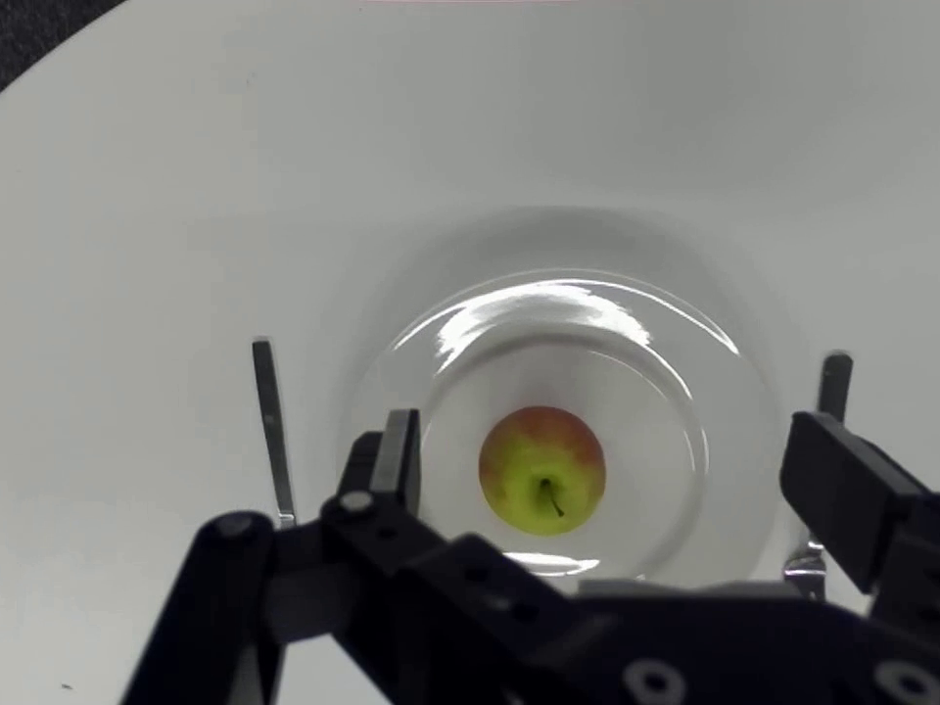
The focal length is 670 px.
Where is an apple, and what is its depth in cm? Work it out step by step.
Location: (541, 470)
Edges: (528, 408), (556, 535)
Size in pixels = √((556 - 528)² + (535 - 408)²) = 130 px
Physical size ≈ 6.6 cm
Distance from the camera = focal length × physical size / size in pixels = 670 × 6.6 / 130 = 34.0 cm
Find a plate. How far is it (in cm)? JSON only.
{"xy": [642, 460], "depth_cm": 39.8}
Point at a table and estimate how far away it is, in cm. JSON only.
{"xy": [96, 392], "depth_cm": 40.8}
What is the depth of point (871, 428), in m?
0.40
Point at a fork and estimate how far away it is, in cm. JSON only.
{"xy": [834, 385], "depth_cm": 38.9}
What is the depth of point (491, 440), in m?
0.35
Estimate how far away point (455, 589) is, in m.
0.09
